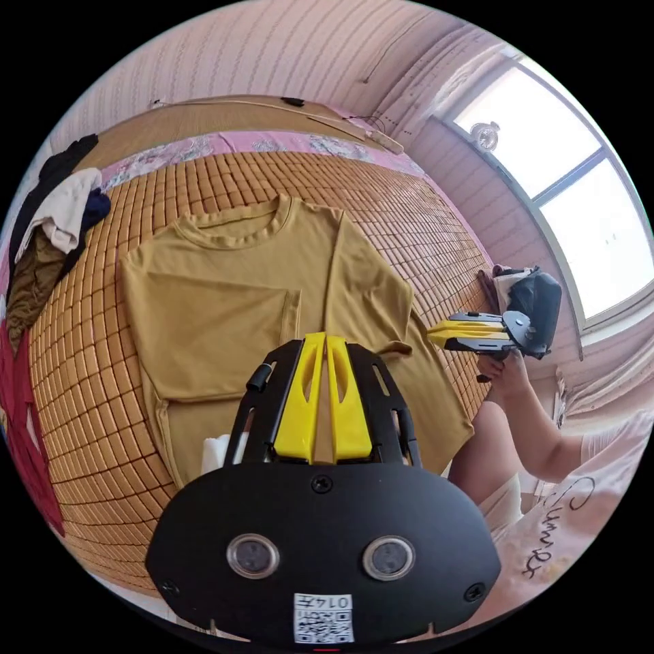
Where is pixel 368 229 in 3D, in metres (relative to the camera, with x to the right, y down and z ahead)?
(0.080, -0.217, 0.363)

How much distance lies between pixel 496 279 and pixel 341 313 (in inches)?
21.98

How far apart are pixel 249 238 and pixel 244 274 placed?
0.065 m

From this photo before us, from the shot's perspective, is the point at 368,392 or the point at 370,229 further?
the point at 370,229

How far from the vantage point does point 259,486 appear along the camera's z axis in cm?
4.3

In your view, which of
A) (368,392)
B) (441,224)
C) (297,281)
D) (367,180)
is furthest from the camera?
(441,224)

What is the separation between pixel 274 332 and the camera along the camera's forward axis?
0.755 feet

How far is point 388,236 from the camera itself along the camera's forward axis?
15.29 inches

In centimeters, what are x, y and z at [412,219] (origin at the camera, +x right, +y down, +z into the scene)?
(23.7, -32.7, 46.4)

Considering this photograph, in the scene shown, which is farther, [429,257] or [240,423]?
[429,257]

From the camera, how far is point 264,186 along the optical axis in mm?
295

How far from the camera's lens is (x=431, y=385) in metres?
0.304

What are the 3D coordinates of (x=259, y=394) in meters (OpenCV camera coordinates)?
(-0.030, 0.026, 0.078)

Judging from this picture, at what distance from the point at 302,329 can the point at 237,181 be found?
32.4cm

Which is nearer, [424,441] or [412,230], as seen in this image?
[424,441]

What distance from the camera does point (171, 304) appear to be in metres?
0.186

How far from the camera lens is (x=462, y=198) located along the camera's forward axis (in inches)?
39.43

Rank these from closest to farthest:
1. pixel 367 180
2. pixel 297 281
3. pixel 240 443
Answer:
pixel 240 443, pixel 297 281, pixel 367 180

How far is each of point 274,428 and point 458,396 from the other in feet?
1.273

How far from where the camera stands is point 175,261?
199 millimetres

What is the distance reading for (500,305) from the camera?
0.460 m

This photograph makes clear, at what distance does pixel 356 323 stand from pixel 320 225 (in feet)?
0.621

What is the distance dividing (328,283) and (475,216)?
1509 mm
